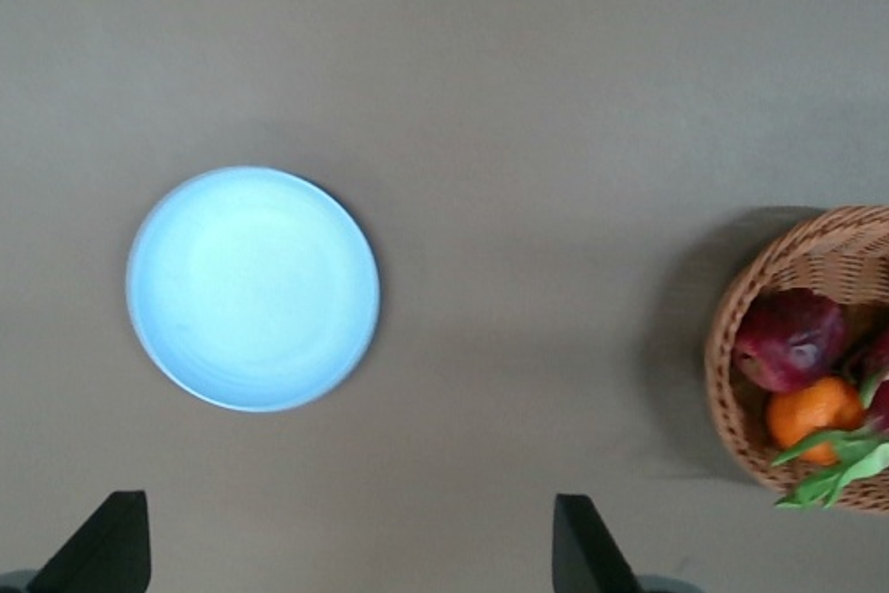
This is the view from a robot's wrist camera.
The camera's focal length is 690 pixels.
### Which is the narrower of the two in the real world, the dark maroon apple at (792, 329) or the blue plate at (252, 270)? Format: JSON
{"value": "dark maroon apple"}

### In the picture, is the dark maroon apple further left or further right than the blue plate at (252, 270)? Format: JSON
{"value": "right"}

